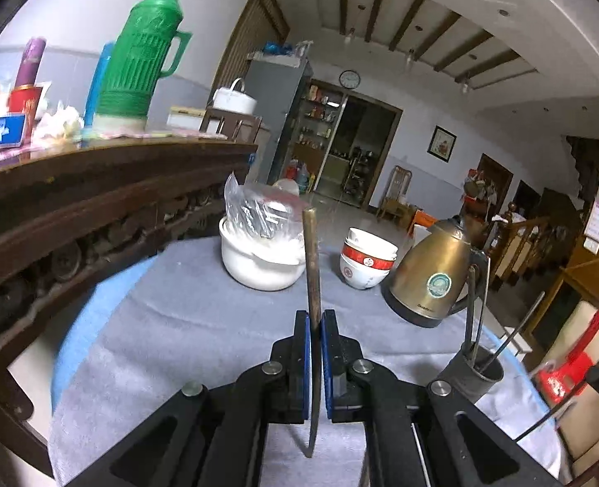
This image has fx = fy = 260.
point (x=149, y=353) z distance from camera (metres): 0.238
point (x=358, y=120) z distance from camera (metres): 4.323
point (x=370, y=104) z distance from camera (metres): 4.064
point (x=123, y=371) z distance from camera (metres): 0.202
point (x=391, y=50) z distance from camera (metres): 2.885
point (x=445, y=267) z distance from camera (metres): 0.435
